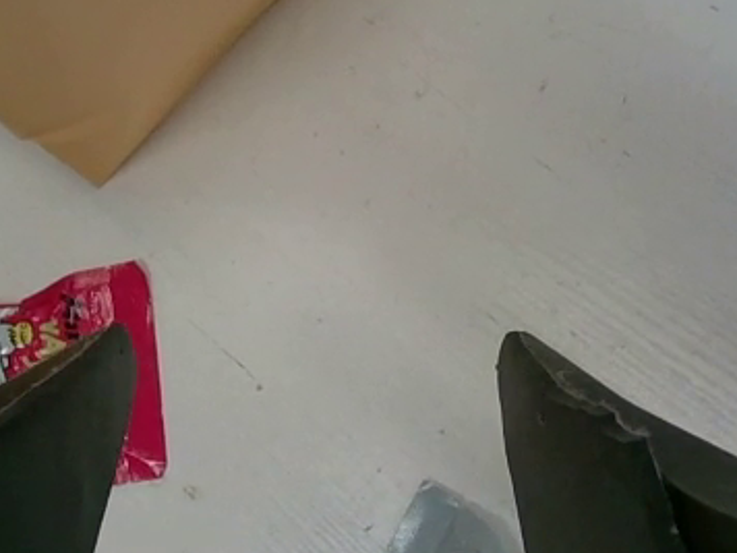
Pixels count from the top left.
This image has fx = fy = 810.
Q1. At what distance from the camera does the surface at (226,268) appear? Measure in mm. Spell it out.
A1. Three hundred twenty-nine millimetres

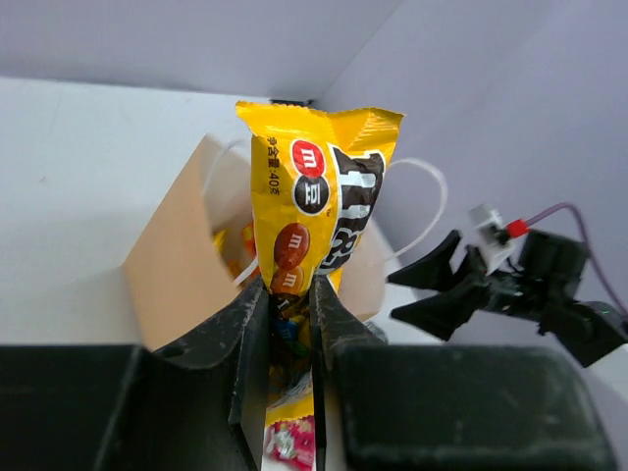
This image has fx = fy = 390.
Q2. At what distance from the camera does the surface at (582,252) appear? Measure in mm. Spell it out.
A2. Four hundred fifty-eight millimetres

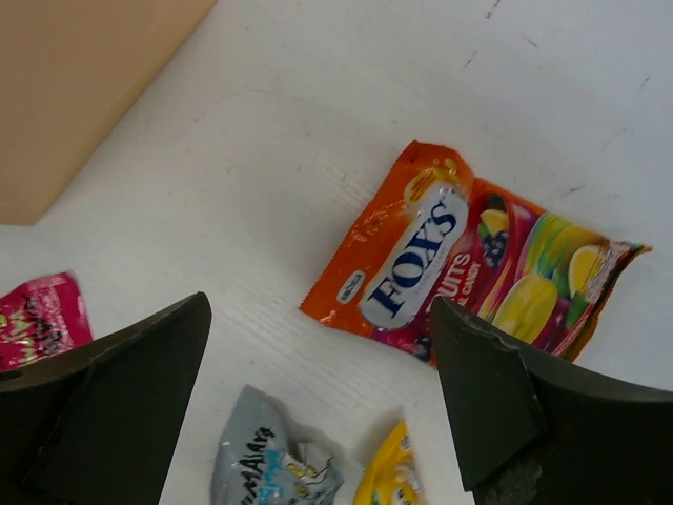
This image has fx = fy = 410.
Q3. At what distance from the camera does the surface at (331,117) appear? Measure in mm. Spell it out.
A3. Two hundred sixty-nine millimetres

